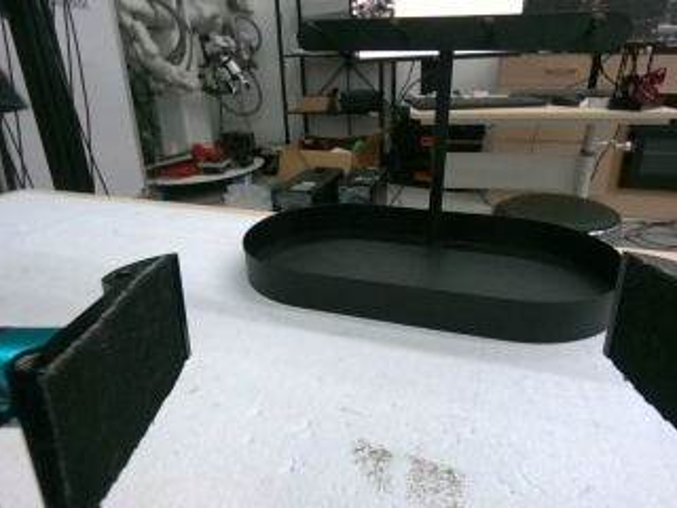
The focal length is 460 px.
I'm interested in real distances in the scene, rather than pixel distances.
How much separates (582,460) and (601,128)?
236.4cm

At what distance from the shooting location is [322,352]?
28.5 cm

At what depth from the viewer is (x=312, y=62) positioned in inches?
131.32

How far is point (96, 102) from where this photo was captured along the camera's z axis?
2321mm

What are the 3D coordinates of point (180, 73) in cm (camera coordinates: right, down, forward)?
(-95.4, -109.8, 279.4)

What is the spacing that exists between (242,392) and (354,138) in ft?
9.809

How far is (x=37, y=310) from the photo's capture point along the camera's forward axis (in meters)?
0.346

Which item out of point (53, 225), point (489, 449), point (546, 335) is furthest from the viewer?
point (53, 225)

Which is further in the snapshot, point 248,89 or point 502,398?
point 248,89

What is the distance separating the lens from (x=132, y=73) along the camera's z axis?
277.4 cm

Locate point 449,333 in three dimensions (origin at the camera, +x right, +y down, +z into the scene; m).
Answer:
(0.073, 0.052, 0.300)

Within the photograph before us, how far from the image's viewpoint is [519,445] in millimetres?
211

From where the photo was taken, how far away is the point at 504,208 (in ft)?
4.052

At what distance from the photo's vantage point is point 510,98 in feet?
5.097

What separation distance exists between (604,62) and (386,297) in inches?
74.18

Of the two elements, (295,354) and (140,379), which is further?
(295,354)

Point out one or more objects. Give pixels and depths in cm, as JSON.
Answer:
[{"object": "tray", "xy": [428, 303], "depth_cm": 29.6}]

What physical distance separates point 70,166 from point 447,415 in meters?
1.460
